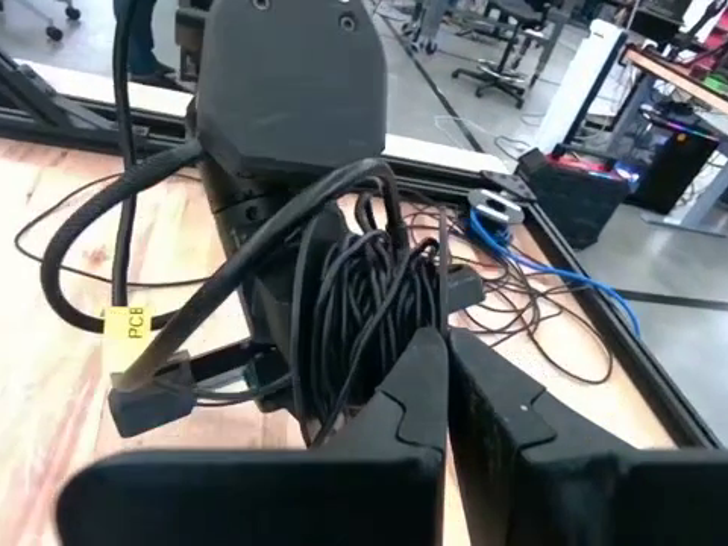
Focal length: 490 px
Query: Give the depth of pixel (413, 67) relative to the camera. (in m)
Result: 4.10 metres.
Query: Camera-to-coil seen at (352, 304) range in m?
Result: It's 0.13 metres away.
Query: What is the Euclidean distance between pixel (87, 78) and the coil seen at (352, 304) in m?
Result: The distance is about 0.62 metres.
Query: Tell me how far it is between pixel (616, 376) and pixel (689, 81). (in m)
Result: ~2.98 metres
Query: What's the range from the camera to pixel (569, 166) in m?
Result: Around 2.03 metres.
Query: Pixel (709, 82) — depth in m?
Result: Looks like 2.73 metres.
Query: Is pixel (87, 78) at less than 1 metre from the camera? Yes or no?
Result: Yes.
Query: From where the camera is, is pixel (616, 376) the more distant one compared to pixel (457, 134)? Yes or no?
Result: No.
